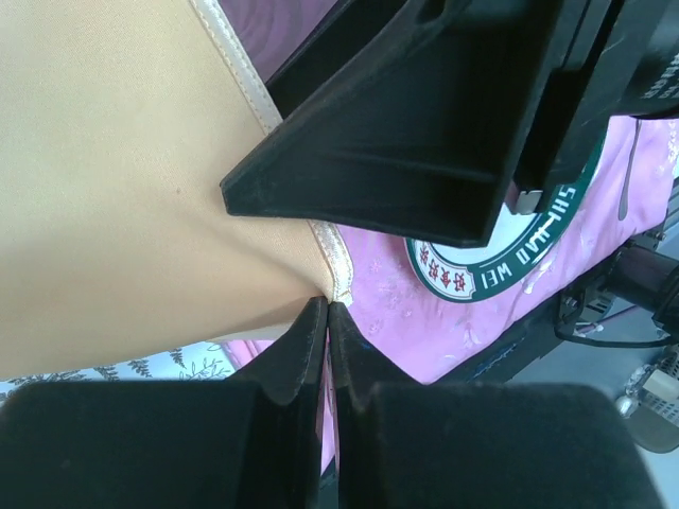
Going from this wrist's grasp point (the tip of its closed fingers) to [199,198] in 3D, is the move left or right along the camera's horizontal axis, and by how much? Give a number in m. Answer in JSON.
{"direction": "left", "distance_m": 0.049}

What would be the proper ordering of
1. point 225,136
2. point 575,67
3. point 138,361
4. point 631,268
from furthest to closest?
1. point 631,268
2. point 138,361
3. point 225,136
4. point 575,67

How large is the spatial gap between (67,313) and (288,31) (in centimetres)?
15.0

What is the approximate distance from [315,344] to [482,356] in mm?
359

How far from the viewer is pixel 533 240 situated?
0.341 metres

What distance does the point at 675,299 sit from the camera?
0.412 m

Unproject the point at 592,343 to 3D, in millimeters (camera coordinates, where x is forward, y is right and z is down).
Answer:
(417, 265, 86)

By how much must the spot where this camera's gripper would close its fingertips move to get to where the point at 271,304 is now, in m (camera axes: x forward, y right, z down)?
(0.008, -0.021, 0.000)

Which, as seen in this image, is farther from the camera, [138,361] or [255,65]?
[138,361]

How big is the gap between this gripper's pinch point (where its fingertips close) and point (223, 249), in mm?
46

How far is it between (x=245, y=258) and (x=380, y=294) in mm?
149

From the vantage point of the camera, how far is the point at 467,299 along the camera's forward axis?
0.311 m

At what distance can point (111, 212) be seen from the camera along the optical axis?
0.162m

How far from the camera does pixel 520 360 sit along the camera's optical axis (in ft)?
1.527

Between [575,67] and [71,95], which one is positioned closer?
[575,67]

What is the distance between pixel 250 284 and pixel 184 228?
0.114 ft

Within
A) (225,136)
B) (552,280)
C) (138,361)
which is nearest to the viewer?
(225,136)

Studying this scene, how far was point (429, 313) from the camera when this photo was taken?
32.3cm

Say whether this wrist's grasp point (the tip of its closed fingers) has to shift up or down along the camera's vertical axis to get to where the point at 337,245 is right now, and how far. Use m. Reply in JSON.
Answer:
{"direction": "up", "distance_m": 0.022}

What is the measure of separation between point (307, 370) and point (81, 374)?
17.3 cm

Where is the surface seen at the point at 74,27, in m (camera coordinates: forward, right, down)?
(0.138, -0.086, -0.078)

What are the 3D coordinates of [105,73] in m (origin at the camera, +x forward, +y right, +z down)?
(0.146, -0.080, -0.065)

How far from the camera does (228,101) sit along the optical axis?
0.491ft

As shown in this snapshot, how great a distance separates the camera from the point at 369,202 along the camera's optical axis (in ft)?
0.425

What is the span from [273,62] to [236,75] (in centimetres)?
3.7

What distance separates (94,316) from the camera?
174 millimetres
